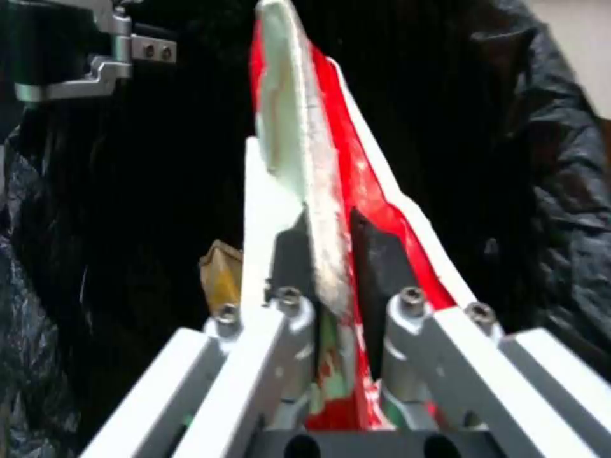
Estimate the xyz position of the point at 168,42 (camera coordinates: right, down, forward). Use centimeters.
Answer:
(-8.4, -8.6, 18.6)

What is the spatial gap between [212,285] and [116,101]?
0.365ft

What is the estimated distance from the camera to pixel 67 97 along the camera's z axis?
0.489ft

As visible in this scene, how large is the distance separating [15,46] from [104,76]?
34 mm

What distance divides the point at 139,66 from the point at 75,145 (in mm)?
50

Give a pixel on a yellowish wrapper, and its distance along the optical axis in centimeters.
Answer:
(219, 280), 23.1 centimeters

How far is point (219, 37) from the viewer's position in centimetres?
21.0

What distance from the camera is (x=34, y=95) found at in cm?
13.9

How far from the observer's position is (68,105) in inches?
6.25

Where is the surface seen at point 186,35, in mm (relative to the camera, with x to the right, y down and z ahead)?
(-78, -94, 198)

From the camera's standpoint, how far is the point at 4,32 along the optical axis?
0.423ft

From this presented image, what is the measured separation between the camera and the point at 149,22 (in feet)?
0.60

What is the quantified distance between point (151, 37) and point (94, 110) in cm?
4.6

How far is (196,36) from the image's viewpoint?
0.662 feet

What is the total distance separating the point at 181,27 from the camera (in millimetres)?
194
